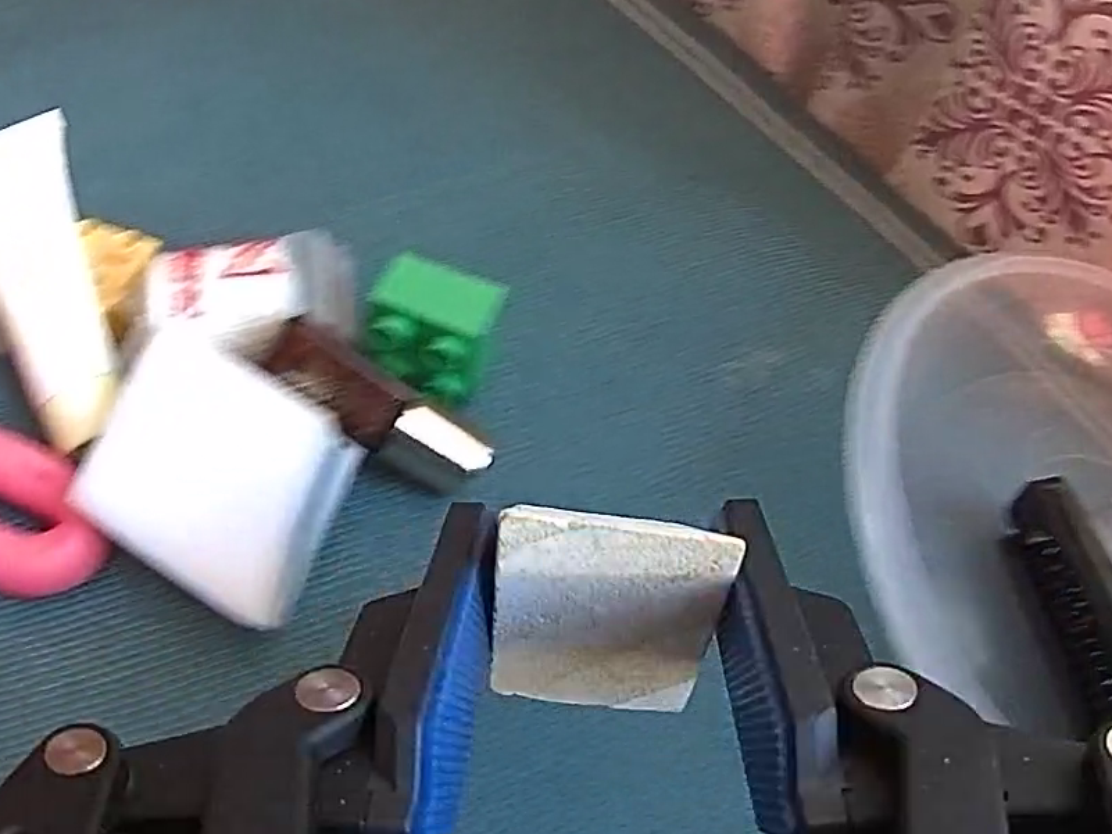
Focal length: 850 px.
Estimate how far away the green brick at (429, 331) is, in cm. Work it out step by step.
Physical size ≈ 3.5 cm
Edges: (366, 310), (489, 352)
Apparent size = √((489 − 366)² + (352 − 310)²) = 130 px
Distance = focal length × physical size / apparent size = 850 × 3.5 / 130 = 22.9 cm
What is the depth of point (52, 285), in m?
0.193
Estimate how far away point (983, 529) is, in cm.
23.3
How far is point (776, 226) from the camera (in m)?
0.320
